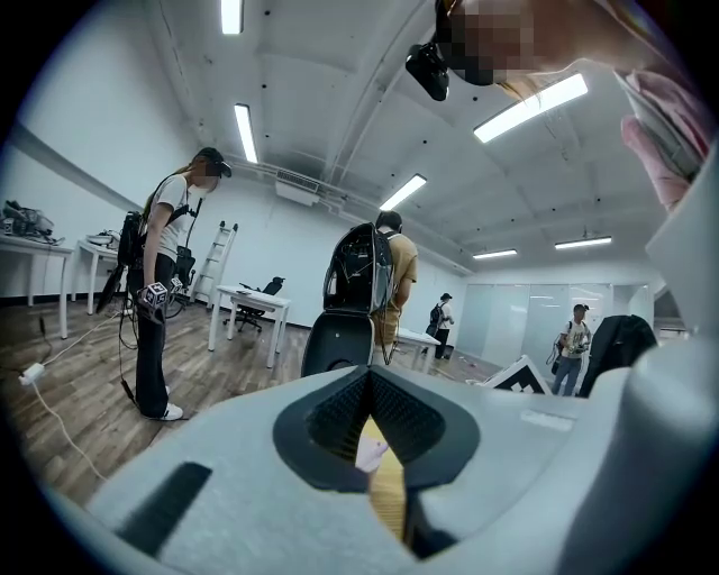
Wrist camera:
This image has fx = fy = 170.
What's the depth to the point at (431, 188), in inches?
121.5 in.
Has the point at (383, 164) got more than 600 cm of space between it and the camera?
No.
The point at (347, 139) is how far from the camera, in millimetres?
2276 mm.
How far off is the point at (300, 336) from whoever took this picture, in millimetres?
3125 mm.
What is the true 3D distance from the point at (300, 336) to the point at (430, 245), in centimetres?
410.4 cm.
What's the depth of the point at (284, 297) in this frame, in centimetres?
352.5 cm.
